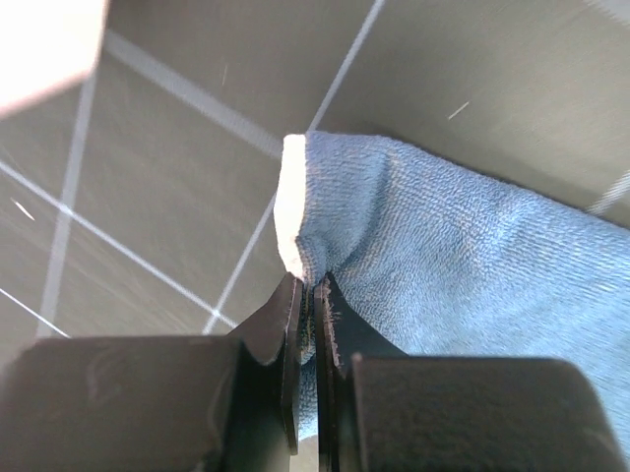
Find which of the spot at (227, 246) and the spot at (251, 24) lies farther from the camera. Answer in a sentence.
Answer:
The spot at (227, 246) is more distant.
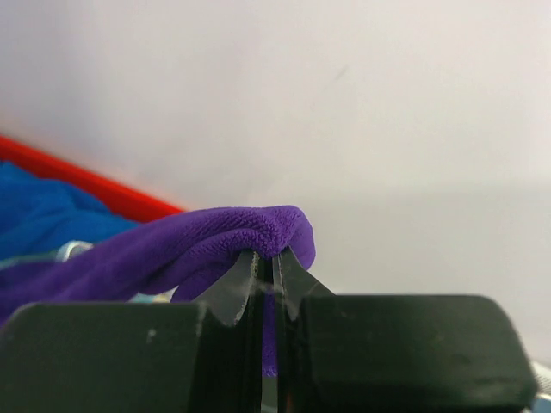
Find which of the spot at (177, 127) and the spot at (205, 230) lies farther from the camera. Answer in a sentence.
Answer:
The spot at (177, 127) is more distant.
